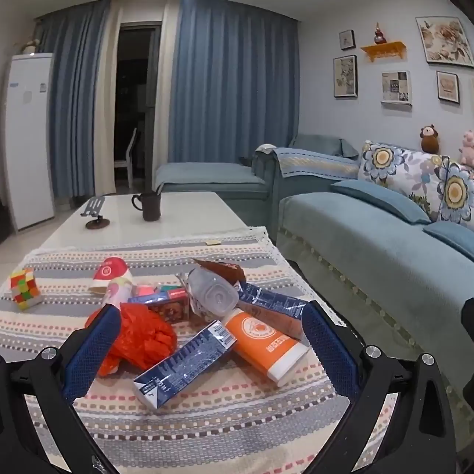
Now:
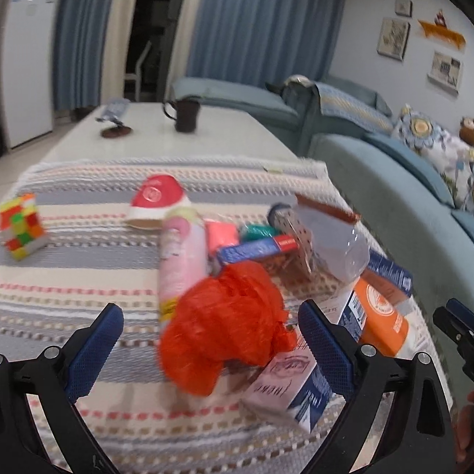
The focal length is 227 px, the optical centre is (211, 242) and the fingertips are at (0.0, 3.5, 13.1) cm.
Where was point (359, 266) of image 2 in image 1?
[228, 303]
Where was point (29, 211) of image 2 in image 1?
[30, 278]
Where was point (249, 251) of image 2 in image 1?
[146, 299]
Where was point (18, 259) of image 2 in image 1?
[22, 309]
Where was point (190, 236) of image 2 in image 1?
[117, 293]
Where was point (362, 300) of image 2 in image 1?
[234, 328]
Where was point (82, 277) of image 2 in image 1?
[60, 320]
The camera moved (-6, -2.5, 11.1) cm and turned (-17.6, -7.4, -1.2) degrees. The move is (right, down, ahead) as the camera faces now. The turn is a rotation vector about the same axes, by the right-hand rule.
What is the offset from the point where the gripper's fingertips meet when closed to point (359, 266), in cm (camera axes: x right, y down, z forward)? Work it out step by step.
In image 1: (228, 303)
Lens distortion: too large to triangulate
Estimated depth ≈ 19.2 cm
Right of the camera ≈ 14.9 cm
Down from the camera ≈ 2.4 cm
From the fingertips = (right, down, depth) - fingertips = (14.9, 2.4, 19.2) - (0.0, 3.5, 13.1) = (14.9, -1.1, 6.1) cm
Is that point where the fingertips would close? no
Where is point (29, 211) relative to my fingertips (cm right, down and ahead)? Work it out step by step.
In image 1: (30, 278)
Lens distortion: too large to triangulate
Estimated depth ≈ 19.8 cm
Right of the camera ≈ -21.1 cm
Down from the camera ≈ -3.6 cm
From the fingertips = (right, down, depth) - fingertips = (-21.1, -3.6, 19.8) - (0.0, 3.5, 13.1) = (-21.1, -7.1, 6.7) cm
Is that point where the fingertips would close? no
